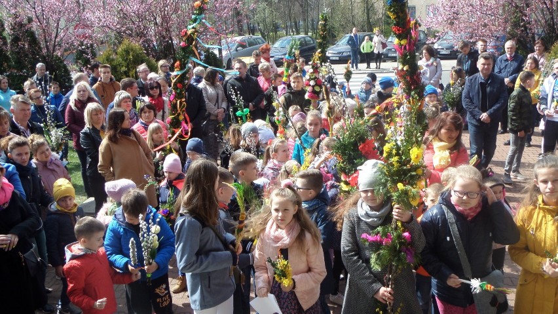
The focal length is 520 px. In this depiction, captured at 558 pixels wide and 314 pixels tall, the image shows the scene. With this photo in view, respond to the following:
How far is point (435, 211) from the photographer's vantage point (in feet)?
12.5

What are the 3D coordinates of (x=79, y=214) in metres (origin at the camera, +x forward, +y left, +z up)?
(5.48, 2.09, -0.60)

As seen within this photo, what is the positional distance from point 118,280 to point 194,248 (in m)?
1.09

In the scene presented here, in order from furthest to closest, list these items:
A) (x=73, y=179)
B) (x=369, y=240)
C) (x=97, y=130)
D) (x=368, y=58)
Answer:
(x=368, y=58)
(x=73, y=179)
(x=97, y=130)
(x=369, y=240)

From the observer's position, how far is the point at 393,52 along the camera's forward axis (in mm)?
27719

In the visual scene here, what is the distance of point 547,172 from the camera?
3.73m

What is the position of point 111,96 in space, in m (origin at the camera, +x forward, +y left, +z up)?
(10.12, 3.23, 1.18)

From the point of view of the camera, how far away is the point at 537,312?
12.7ft

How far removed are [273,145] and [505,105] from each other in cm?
394

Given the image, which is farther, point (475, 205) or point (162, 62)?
point (162, 62)

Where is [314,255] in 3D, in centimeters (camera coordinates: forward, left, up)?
(391, -27, -74)

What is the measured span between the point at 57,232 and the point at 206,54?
11.3 m

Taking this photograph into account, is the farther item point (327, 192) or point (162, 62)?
point (162, 62)

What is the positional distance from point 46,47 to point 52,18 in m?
1.65

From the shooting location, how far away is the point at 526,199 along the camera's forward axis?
394 cm

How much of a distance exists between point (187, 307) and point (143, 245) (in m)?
1.45

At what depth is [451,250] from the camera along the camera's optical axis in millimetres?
3789

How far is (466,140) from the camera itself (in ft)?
37.1

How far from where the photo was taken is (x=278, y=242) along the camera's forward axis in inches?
154

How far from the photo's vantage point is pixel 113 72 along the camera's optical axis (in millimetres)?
13336

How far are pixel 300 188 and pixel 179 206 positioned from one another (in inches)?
41.7

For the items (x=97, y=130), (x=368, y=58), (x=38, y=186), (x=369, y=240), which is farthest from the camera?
(x=368, y=58)

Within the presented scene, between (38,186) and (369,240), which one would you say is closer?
(369,240)
